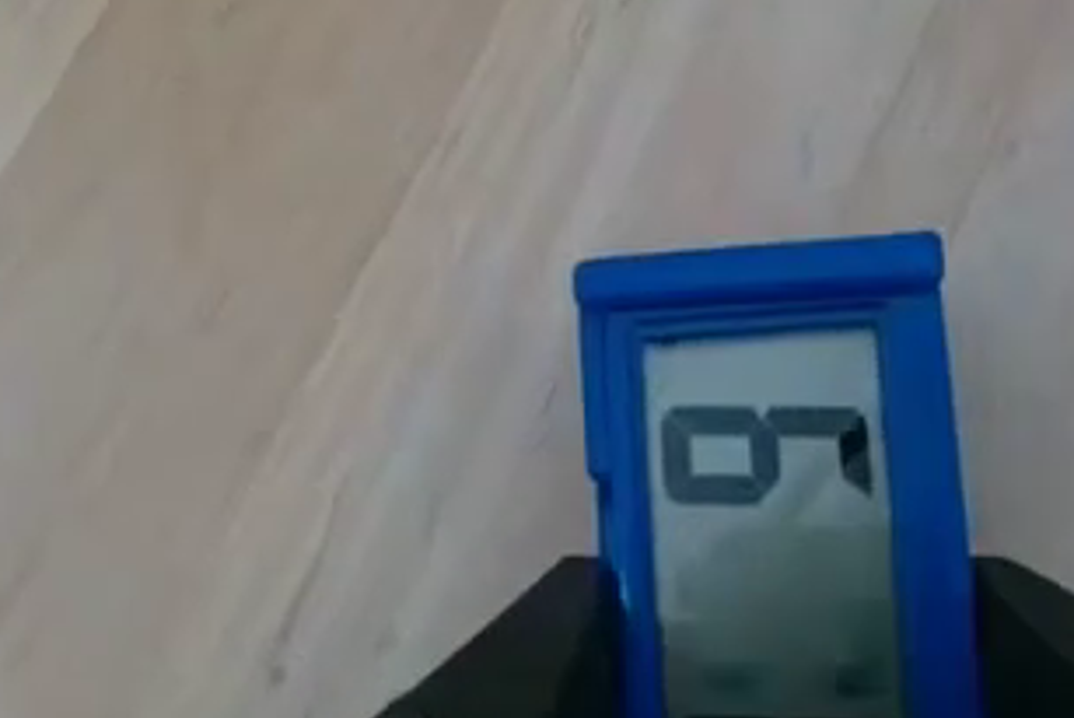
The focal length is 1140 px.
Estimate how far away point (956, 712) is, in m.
0.10
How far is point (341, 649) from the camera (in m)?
0.11
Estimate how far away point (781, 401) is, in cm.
10.2
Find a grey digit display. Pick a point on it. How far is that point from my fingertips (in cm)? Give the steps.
Where the fingertips would meet: pixel (782, 600), depth ≈ 11.0 cm
Grey digit display: pixel (764, 443), depth ≈ 10.1 cm
Forward = object depth - fingertip depth = 10.1 - 11.0 = -0.9 cm
Right of the fingertips ≈ -0.2 cm
Down from the fingertips ≈ -1.5 cm
Distance = √(forward² + right² + down²) = √((-0.9)² + (-0.2)² + (-1.5)²) = 1.8 cm
